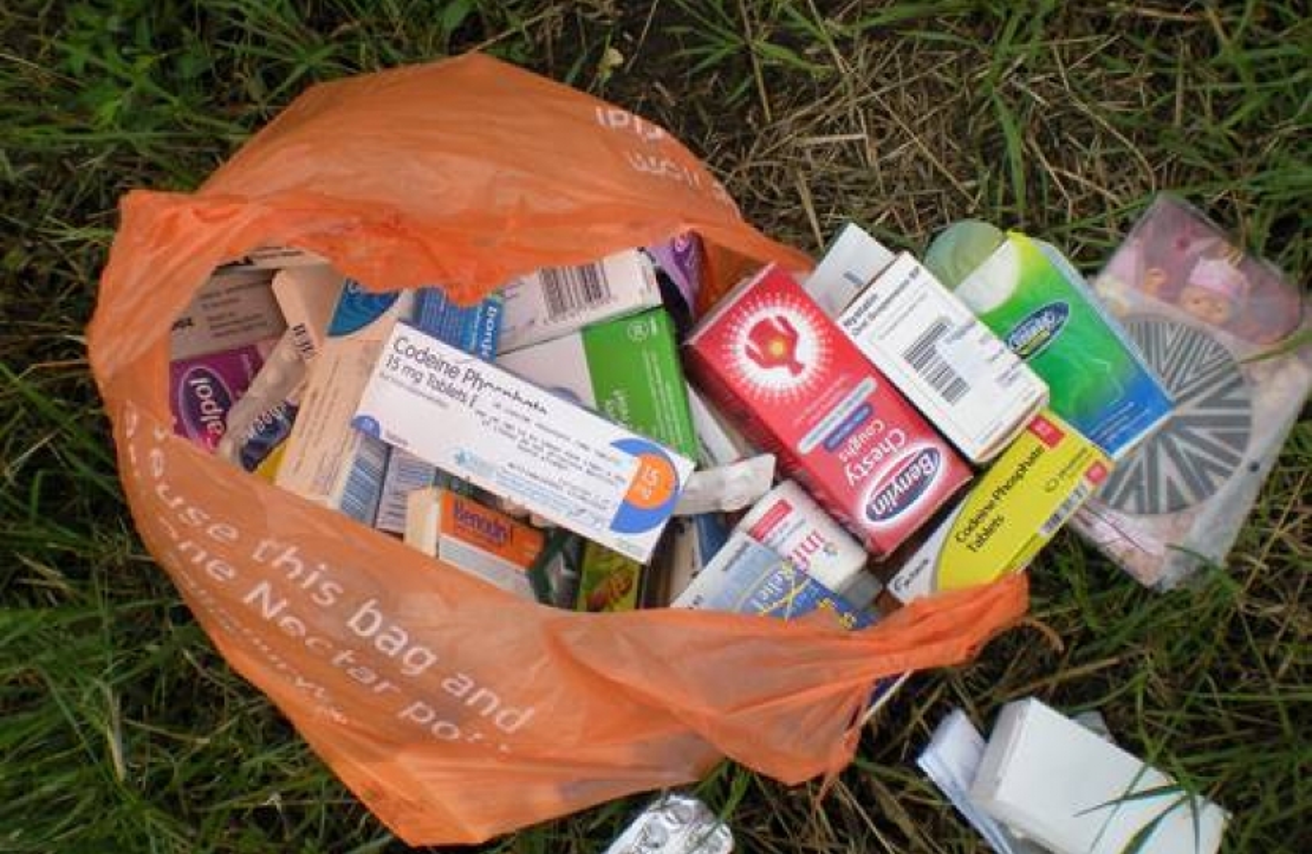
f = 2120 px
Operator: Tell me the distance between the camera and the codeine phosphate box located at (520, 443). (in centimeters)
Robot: I'd say 86.0 centimeters.
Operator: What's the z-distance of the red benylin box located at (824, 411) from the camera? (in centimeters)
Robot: It's roughly 88.8 centimeters from the lens.
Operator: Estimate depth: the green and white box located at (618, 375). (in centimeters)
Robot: 89.0 centimeters or so.
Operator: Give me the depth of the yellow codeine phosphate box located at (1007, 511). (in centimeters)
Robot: Around 90.3 centimeters.
